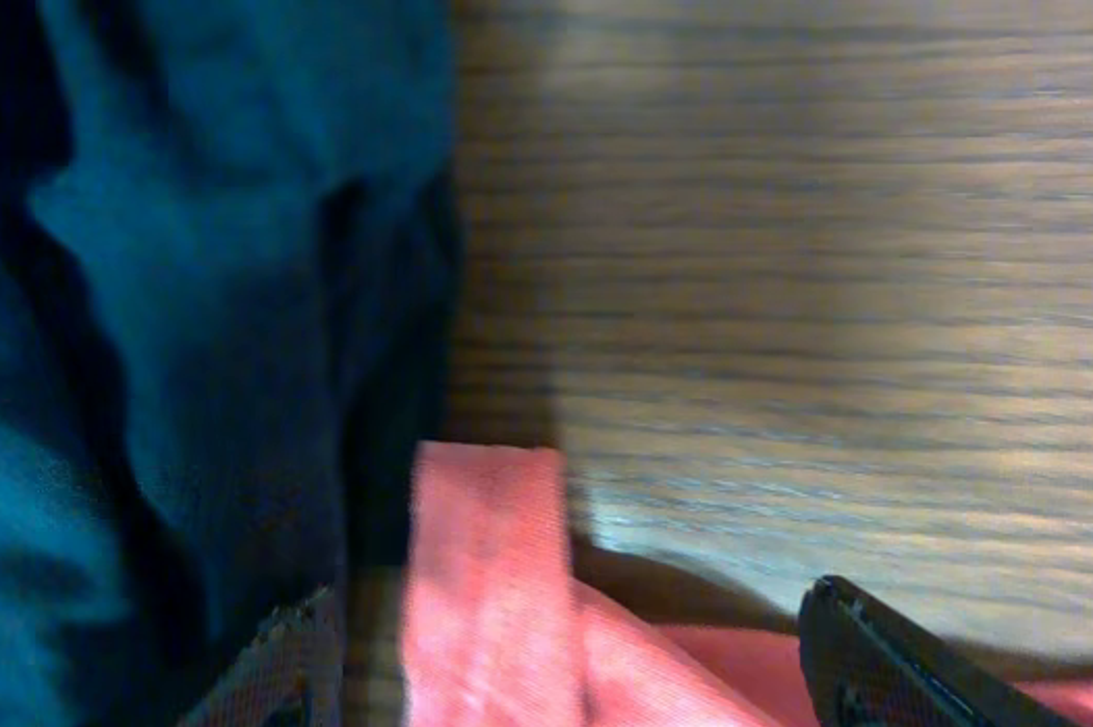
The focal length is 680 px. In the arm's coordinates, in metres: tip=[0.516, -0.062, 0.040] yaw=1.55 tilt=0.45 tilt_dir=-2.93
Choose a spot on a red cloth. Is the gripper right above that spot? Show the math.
Red cloth: at (541, 667)
Where the gripper would land: (592, 533)
Offset right in the picture ≈ -0.008 m
Offset up in the picture ≈ -0.022 m
Picture right, in the arm's axes = (cos(yaw), sin(yaw)) = (cos(1.55), sin(1.55)) = (0.021, 1.000)
Picture up, in the arm's axes = (-sin(yaw), cos(yaw)) = (-1.000, 0.021)
Move = offset right × picture right + offset up × picture up = -0.008 × (0.021, 1.000) + (-0.022) × (-1.000, 0.021) = (0.022, -0.008) m
Goal = tip + move = (0.516, -0.062) + (0.022, -0.008) = (0.538, -0.070) m
Length of the move = √(0.022² + (-0.008)²) = 0.023 m
Lined up (within 0.02 m)? 0.023 ≥ 0.02, so no
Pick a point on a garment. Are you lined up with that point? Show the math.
Garment: at (181, 237)
Where the gripper would land: (592, 533)
Offset right in the picture ≈ -0.073 m
Offset up in the picture ≈ 0.057 m
Picture right, in the arm's axes = (cos(yaw), sin(yaw)) = (cos(1.55), sin(1.55)) = (0.021, 1.000)
Picture up, in the arm's axes = (-sin(yaw), cos(yaw)) = (-1.000, 0.021)
Move = offset right × picture right + offset up × picture up = -0.073 × (0.021, 1.000) + 0.057 × (-1.000, 0.021) = (-0.059, -0.072) m
Goal = tip + move = (0.516, -0.062) + (-0.059, -0.072) = (0.457, -0.134) m
Length of the move = √((-0.059)² + (-0.072)²) = 0.093 m
Lined up (within 0.02 m)? 0.093 ≥ 0.02, so no
